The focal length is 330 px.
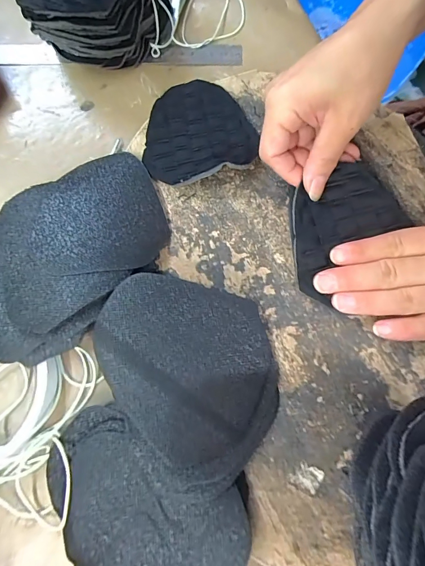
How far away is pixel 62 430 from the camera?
0.750ft

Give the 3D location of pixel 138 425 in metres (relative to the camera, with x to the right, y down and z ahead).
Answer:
(-0.041, 0.075, 0.201)

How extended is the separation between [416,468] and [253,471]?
0.093m

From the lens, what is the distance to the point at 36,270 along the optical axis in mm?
213

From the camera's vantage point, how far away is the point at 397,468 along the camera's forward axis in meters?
0.163

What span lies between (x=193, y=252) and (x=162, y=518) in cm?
15.3

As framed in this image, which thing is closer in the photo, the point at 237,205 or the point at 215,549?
the point at 215,549

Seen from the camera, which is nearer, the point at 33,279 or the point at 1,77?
the point at 33,279

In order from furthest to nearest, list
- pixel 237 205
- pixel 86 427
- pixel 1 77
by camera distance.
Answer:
pixel 1 77, pixel 237 205, pixel 86 427

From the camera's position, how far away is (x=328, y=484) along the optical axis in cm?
21.4

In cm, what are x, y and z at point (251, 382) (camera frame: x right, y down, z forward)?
(2.4, 5.7, 21.5)

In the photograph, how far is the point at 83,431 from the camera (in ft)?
0.728

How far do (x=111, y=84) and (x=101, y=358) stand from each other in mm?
246

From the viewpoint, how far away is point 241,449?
8.25 inches

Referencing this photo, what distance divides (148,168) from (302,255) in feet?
0.447

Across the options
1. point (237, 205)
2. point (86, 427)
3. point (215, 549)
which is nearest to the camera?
point (215, 549)

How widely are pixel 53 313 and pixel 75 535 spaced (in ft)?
0.397

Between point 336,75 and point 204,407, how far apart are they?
21.5 cm

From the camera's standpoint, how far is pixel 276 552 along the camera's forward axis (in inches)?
8.27

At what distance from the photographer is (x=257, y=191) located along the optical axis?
0.811 ft

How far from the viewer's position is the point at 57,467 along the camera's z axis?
0.223 m

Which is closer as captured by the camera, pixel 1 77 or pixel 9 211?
pixel 9 211

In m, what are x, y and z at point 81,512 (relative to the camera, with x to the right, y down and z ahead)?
(-0.073, 0.123, 0.211)
